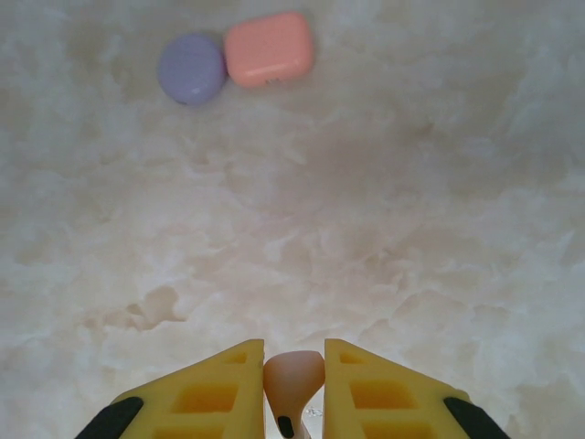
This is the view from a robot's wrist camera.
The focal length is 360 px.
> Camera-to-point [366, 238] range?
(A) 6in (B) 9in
B
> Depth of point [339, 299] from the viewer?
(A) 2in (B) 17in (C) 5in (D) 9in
D
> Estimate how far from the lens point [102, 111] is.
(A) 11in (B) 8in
A
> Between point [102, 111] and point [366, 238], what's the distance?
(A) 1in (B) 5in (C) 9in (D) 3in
C
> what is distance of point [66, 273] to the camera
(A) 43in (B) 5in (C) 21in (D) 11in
D
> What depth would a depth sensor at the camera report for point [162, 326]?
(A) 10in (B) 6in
A
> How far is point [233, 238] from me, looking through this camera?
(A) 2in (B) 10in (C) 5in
B
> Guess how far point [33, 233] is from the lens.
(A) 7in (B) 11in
B
